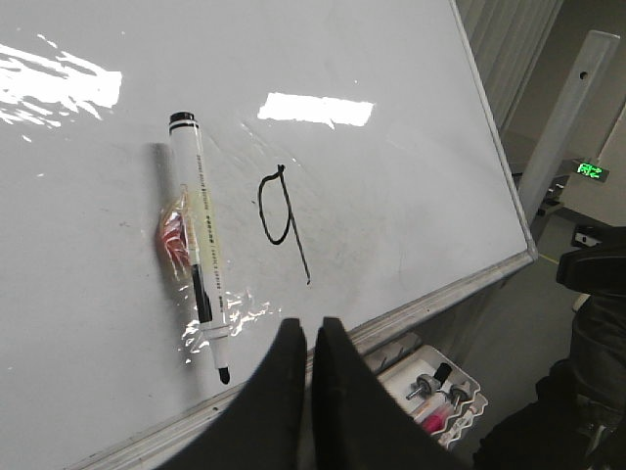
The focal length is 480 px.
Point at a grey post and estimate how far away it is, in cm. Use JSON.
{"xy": [571, 109], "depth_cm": 65.8}
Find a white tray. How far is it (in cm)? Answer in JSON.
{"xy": [440, 393], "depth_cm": 58.7}
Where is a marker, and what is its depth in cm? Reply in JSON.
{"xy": [199, 246], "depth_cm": 24.2}
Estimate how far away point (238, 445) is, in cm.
6.5
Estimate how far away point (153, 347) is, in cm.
23.5
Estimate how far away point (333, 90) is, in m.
0.413
